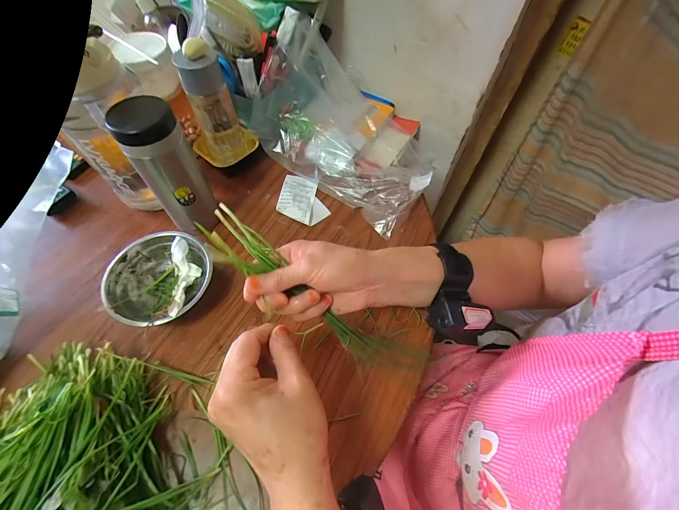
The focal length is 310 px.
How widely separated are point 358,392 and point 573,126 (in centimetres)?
62.7

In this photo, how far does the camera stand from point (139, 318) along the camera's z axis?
0.367 metres

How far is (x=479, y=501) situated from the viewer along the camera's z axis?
0.870 feet

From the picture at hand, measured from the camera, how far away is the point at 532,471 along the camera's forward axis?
0.652ft

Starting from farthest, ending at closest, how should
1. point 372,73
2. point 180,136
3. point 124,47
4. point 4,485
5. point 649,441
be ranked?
point 372,73 > point 124,47 > point 180,136 > point 4,485 > point 649,441

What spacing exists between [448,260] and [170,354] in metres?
0.340

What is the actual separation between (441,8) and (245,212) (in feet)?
1.292

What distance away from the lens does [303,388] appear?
0.237 m

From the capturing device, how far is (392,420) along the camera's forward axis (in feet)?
1.096

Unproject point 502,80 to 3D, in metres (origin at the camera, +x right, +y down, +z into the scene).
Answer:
(0.302, -0.323, 0.565)

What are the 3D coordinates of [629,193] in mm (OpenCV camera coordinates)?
(620, -132, 652)

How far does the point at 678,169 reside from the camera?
560 millimetres

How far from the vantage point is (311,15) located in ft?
1.492

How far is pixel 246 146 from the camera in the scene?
20.64 inches

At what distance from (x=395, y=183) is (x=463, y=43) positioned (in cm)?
22.0

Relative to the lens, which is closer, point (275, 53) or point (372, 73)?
point (275, 53)

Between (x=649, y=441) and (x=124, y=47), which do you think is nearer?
(x=649, y=441)

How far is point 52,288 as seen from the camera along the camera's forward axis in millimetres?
404

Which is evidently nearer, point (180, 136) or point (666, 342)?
point (666, 342)

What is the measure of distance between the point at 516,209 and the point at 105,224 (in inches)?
35.10

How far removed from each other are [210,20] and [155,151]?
8.62 inches

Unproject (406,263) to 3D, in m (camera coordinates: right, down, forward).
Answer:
(0.067, 0.009, 0.307)

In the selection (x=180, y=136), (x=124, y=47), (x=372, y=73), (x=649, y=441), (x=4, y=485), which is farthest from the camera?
(x=372, y=73)
